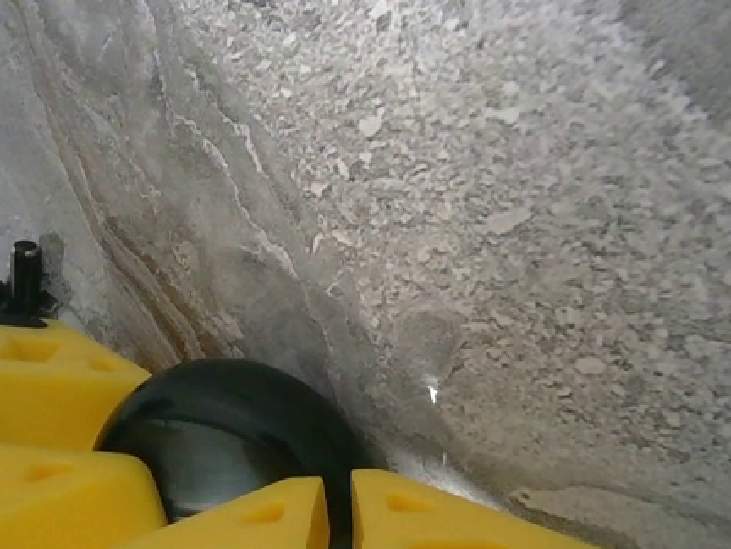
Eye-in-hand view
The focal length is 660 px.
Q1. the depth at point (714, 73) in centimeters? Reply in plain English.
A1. 7 cm.

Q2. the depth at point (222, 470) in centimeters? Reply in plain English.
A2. 10 cm.

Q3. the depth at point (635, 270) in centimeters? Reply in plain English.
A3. 8 cm.

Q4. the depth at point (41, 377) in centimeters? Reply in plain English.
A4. 12 cm.

